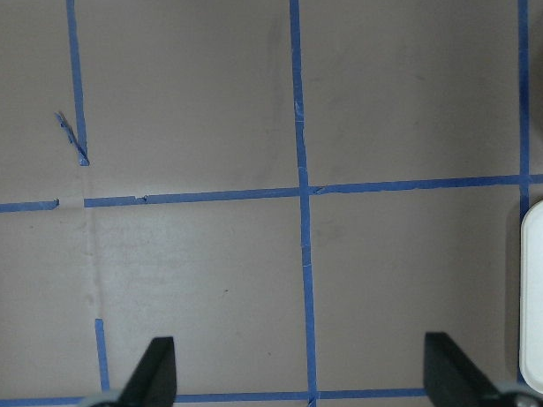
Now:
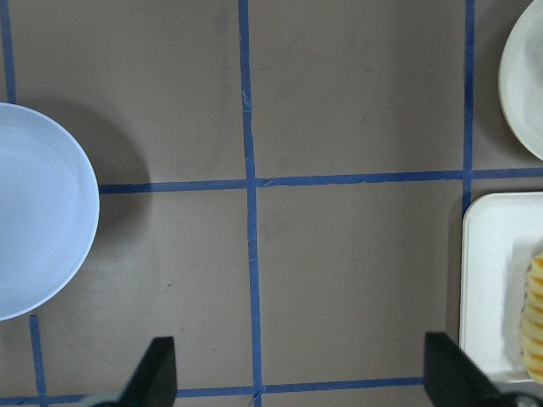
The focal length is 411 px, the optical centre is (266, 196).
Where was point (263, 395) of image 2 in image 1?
[318, 400]
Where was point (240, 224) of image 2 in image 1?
[294, 231]
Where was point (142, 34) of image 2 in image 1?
[199, 51]
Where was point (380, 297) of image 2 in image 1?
[436, 303]
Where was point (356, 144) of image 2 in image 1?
[408, 150]
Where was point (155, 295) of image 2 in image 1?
[212, 300]
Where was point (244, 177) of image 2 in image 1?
[297, 185]
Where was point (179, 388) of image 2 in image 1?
[236, 391]
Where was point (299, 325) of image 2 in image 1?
[353, 331]
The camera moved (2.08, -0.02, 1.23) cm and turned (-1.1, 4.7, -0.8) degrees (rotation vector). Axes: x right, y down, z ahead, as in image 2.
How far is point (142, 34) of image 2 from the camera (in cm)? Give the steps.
In image 1: (199, 51)
Lens distortion: small
With the camera's turn undone = (199, 51) rotated by (1.1, -4.7, 0.8) degrees = (165, 38)
Disparity in x = 165 - 142 = 23 px
Pixels from centre = 165 - 266 = -101 px
Depth = (focal length * move right - pixels from centre * move ahead) / disparity = (411 * 2.08 - (-101) * 1.23) / 23 = (854.88 - (-124.23)) / 23 = 979.11 / 23 = 42.6 cm
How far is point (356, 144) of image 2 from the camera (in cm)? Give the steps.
In image 1: (408, 150)
Lens distortion: small
With the camera's turn undone = (408, 150) rotated by (1.1, -4.7, 0.8) degrees = (372, 145)
Disparity in x = 372 - 356 = 16 px
Pixels from centre = 372 - 266 = 106 px
Depth = (focal length * move right - pixels from centre * move ahead) / disparity = (411 * 2.08 - 106 * 1.23) / 16 = (854.88 - 130.38) / 16 = 724.5 / 16 = 45.3 cm
